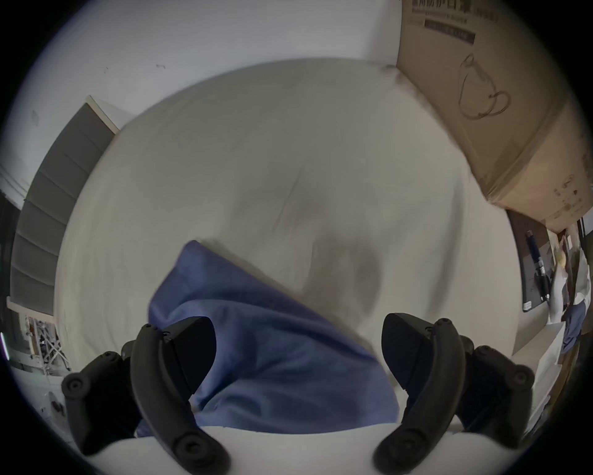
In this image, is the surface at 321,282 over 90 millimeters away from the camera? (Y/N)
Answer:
Y
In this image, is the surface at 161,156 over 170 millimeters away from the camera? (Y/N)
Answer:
Y
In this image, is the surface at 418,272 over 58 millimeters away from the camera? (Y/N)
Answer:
Y
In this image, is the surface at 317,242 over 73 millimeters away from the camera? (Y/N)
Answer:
Y
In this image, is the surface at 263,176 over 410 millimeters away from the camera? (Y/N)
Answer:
N
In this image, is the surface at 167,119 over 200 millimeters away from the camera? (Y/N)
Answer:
Y
